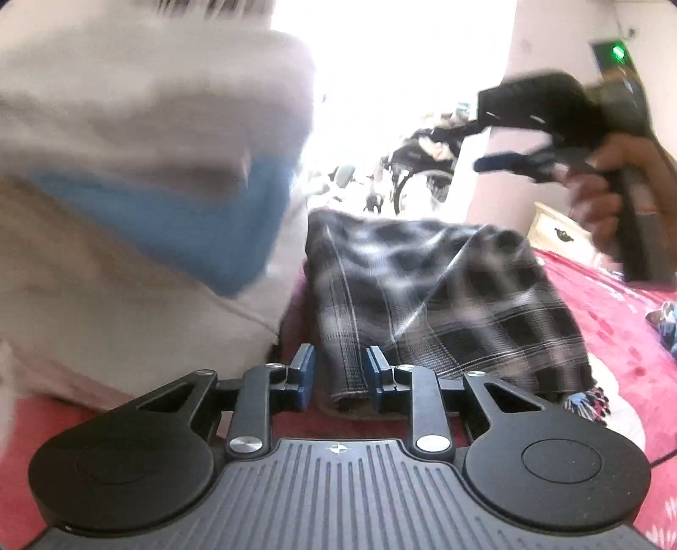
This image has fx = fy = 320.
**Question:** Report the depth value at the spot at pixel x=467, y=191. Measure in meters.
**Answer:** Close to 1.644 meters.

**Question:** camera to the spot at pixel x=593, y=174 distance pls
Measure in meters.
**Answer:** 0.173 meters or so.

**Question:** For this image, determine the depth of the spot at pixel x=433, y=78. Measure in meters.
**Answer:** Close to 1.879 meters.

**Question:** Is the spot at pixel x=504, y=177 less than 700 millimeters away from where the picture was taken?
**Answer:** No.

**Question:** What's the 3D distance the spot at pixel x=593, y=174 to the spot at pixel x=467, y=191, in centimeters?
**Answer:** About 161.5 centimeters apart.

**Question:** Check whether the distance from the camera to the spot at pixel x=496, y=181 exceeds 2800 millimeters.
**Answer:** No.

